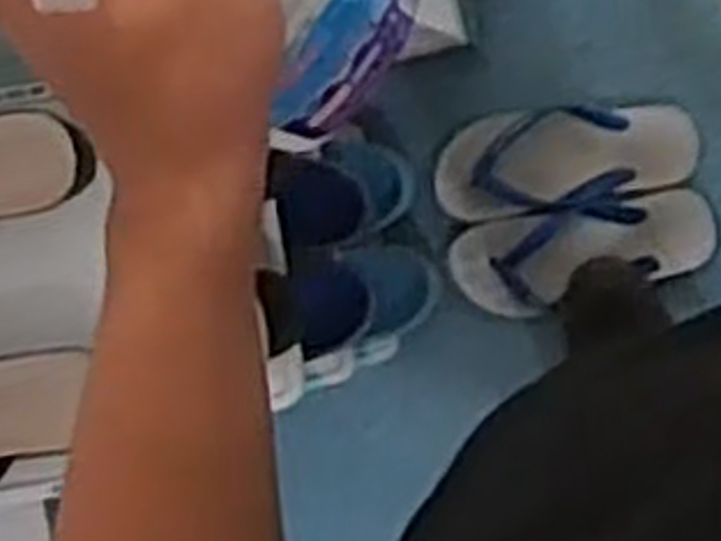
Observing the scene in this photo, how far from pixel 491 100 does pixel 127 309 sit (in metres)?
1.07

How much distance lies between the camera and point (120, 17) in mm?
418

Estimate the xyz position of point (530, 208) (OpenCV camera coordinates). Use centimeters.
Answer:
(16.0, -5.8, 148.5)

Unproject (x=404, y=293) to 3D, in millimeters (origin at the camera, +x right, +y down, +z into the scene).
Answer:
(42, 21, 1490)

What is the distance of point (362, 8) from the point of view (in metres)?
0.54

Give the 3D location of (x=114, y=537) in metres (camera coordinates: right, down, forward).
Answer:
(-0.067, 0.073, 0.459)

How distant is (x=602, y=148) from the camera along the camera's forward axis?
1.45m

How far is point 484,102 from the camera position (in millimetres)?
1487

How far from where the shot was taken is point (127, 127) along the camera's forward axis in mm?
434

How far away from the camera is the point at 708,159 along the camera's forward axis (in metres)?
1.46

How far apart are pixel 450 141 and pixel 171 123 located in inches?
42.51

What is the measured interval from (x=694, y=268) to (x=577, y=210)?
0.401 feet

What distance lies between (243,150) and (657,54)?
3.538 ft

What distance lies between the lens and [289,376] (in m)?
1.22

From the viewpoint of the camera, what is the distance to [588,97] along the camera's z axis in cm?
147.5

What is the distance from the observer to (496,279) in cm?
149.6
